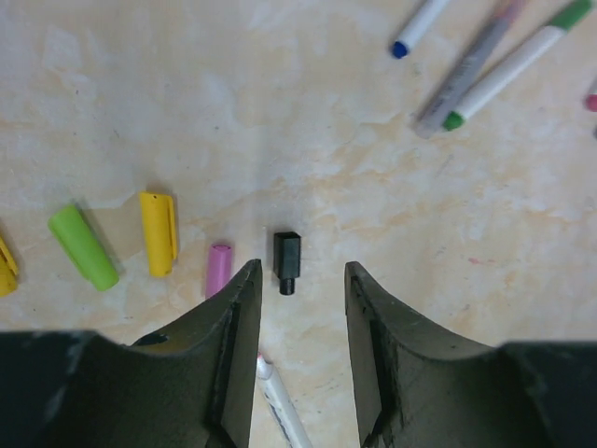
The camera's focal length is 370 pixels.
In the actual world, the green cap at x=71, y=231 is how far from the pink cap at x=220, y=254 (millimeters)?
67 mm
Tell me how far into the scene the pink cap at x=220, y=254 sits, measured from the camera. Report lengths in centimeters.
18.6 cm
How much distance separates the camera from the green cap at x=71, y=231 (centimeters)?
16.0 cm
